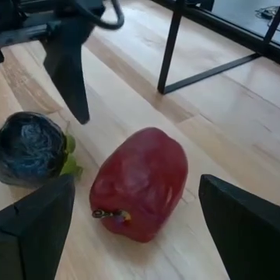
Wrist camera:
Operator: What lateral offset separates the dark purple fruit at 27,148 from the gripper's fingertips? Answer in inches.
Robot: 2.9 in to the left.
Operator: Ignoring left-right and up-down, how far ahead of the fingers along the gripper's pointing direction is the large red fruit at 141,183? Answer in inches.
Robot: About 1.7 in.
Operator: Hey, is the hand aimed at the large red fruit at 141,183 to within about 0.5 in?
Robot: No.
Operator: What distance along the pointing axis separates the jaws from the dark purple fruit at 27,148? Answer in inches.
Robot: About 2.8 in.
